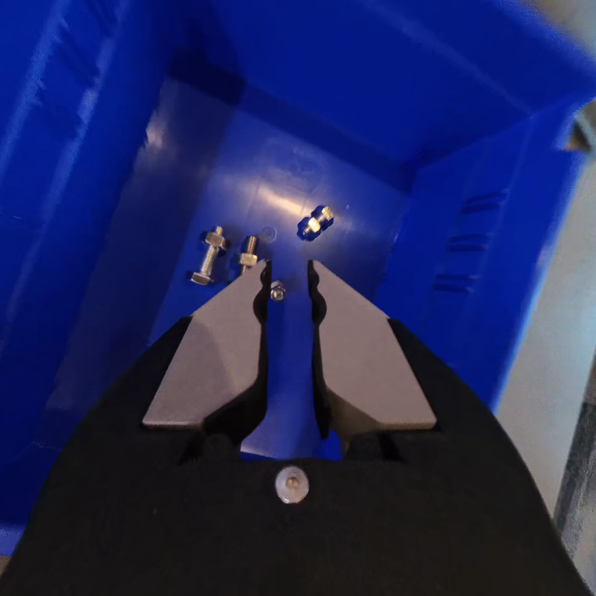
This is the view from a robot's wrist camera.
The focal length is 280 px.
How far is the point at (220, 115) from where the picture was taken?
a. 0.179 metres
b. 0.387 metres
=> a. 0.179 metres
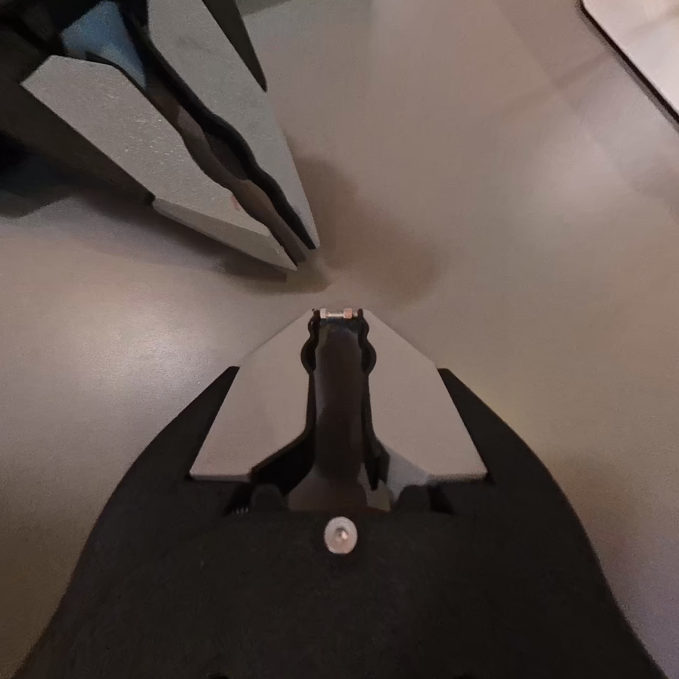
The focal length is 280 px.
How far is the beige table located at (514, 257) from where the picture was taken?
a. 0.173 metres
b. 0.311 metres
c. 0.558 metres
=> a. 0.173 metres
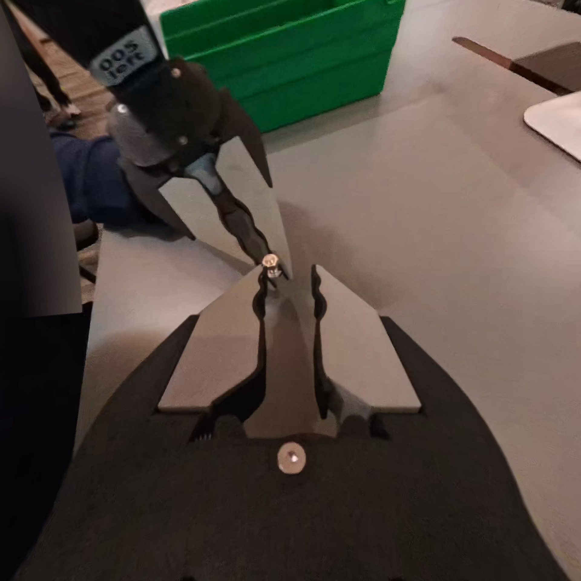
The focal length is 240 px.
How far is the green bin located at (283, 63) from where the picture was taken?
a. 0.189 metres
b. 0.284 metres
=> b. 0.284 metres
